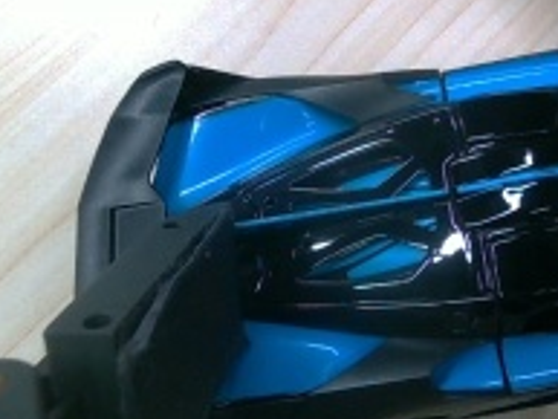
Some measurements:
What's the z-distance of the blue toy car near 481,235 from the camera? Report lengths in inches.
Around 3.7 inches

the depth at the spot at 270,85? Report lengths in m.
Around 0.116 meters

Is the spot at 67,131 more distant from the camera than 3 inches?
Yes

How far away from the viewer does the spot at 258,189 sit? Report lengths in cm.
Around 11.1 centimeters

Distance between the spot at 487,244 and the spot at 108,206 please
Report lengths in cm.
Around 6.2 centimeters

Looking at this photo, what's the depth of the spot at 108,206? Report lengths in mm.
Around 110 millimeters

